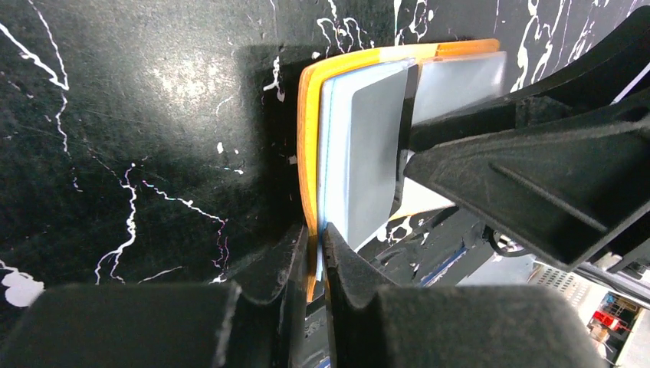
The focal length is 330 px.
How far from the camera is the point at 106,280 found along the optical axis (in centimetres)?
11.0

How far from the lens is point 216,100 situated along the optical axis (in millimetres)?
109

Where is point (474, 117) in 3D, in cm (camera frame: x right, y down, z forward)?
(8.0, -3.6, 17.0)

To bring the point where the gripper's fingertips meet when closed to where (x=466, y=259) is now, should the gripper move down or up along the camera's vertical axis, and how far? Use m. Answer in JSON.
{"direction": "down", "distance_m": 0.061}

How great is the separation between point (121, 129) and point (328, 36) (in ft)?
0.262

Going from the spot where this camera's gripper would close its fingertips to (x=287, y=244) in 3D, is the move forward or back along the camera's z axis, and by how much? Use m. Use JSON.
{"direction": "back", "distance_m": 0.040}

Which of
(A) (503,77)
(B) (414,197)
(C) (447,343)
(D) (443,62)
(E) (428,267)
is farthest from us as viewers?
(E) (428,267)

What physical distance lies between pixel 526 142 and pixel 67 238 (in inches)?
6.42

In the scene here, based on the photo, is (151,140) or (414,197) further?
(414,197)

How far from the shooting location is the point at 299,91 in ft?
0.385

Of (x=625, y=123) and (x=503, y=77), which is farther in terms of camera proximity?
(x=503, y=77)

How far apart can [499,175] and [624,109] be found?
0.150 ft

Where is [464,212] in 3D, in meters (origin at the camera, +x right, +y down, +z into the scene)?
(0.136, 0.024, 0.307)

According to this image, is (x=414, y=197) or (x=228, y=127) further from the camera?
(x=414, y=197)

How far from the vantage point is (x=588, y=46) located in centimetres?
33.3

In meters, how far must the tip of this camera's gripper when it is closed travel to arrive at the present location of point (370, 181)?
0.036

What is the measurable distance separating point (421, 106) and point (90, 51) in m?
0.142

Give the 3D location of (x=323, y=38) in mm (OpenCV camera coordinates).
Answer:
(2, -57, 126)

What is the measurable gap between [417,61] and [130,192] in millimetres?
134

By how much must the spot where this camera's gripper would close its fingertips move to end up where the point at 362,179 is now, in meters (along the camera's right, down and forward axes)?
(0.022, -0.021, 0.004)

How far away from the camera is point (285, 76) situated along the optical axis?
4.80 inches

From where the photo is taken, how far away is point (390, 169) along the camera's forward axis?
0.564 feet

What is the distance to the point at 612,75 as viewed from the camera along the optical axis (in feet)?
0.490

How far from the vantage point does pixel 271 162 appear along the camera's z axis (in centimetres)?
13.5

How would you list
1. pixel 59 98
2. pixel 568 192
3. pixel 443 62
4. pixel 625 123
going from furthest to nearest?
1. pixel 443 62
2. pixel 568 192
3. pixel 625 123
4. pixel 59 98

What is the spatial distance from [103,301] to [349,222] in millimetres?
129

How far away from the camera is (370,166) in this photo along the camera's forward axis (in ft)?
0.512
